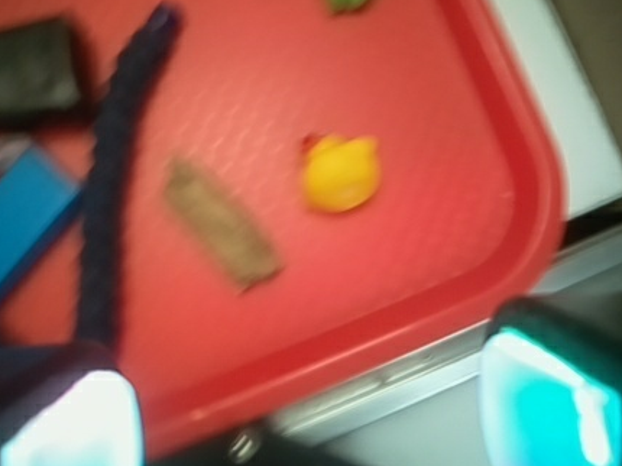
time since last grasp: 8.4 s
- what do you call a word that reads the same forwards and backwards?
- it's called a palindrome.
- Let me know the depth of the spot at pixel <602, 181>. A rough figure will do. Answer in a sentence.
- It's about 0.23 meters away.
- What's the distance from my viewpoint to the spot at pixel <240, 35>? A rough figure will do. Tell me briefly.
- 0.22 meters.
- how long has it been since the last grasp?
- 8.4 seconds
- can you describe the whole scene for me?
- a red tray with a raised rim holds a small yellow duck, a brown strip, a dark blue rope and some blocky blue and dark objects near the left edge. the gripper's fingertips poke in at the bottom corners, and there's a pale surface and a metallic strip beyond the tray. the photo is a bit blurry.
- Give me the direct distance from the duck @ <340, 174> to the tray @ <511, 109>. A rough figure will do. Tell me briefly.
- Roughly 0.09 meters.
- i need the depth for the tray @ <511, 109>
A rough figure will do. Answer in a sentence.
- The tray @ <511, 109> sits about 0.22 meters away.
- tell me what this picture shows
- it's a blurry close-up of a red tray with a little yellow duck, a dark rope and a few other small things on it.
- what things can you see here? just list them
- red tray, yellow duck, dark blue rope, brown strip, blue block, dark block, bit of something green
